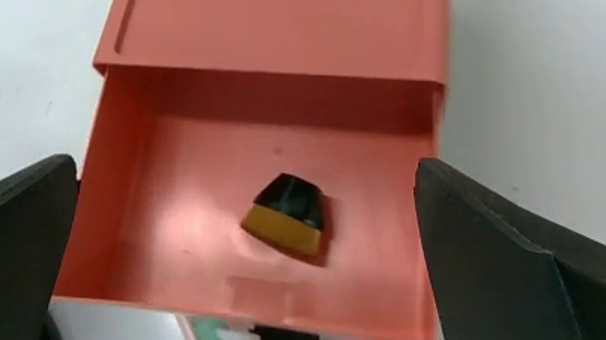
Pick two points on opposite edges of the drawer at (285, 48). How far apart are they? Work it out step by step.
Physical size ~ 18.4 cm
Endpoints: (107, 22), (448, 72)
Size in pixels = sqrt((448 - 107)**2 + (72 - 22)**2) = 345 px
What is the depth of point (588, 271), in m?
0.077
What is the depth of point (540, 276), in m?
0.081
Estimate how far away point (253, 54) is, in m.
0.302
